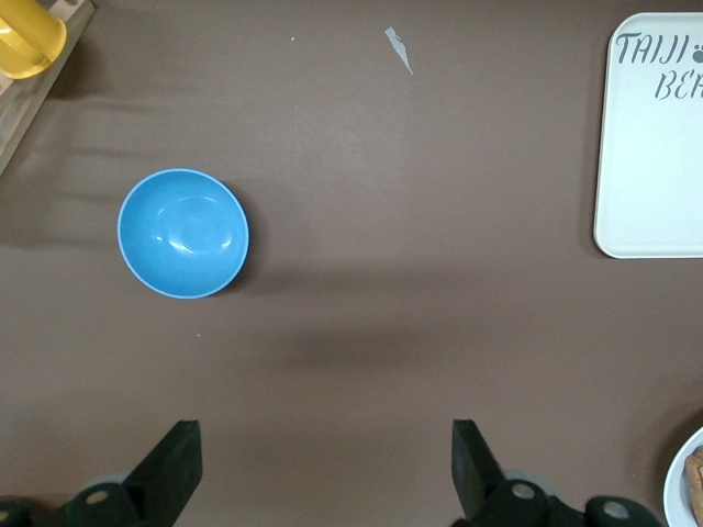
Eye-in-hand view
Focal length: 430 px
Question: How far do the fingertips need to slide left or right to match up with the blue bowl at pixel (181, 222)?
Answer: 18.4 centimetres left

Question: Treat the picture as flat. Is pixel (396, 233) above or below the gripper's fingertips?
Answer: above

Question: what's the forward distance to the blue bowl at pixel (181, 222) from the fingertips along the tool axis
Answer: about 31.8 centimetres

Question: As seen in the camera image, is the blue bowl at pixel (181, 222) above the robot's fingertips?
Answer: yes

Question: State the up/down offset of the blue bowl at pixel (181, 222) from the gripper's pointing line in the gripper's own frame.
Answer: 8.6 centimetres up

